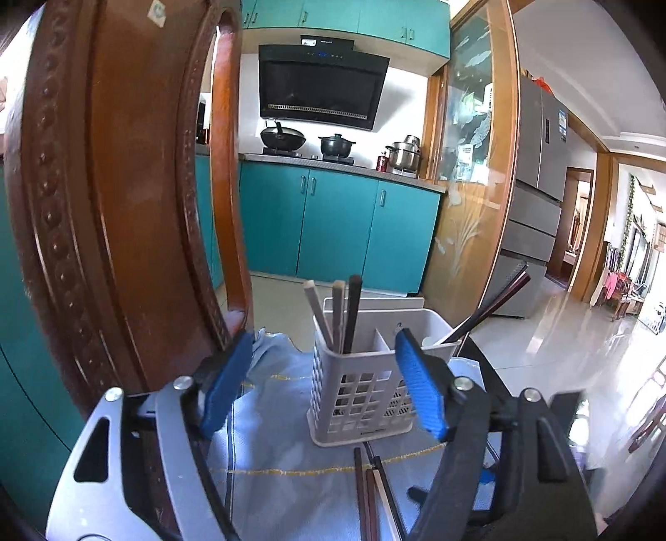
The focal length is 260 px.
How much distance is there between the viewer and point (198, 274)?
0.202 m

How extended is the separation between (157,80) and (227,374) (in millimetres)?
194

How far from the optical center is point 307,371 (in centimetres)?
35.8

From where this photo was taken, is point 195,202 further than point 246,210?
No

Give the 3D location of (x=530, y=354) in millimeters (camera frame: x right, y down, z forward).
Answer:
(1319, 549, 1137)

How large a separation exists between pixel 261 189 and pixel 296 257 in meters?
0.477

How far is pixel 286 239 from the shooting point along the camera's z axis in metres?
1.573

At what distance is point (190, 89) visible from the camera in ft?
0.524

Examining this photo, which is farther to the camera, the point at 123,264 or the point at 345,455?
the point at 345,455

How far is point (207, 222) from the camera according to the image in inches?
43.38

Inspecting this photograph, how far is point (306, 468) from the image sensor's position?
212 mm

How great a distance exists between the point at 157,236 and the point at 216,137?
168mm

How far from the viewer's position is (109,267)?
0.322 feet

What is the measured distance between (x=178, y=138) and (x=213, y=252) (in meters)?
1.178

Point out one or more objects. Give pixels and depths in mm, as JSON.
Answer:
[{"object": "blue cloth", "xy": [283, 441], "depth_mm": 241}, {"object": "white slotted utensil basket", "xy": [362, 391], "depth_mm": 218}]

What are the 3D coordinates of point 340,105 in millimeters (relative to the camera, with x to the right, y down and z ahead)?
(138, -1188, 1604)

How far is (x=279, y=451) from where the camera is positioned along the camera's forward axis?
0.744 ft

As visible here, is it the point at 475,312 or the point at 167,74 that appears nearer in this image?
the point at 167,74
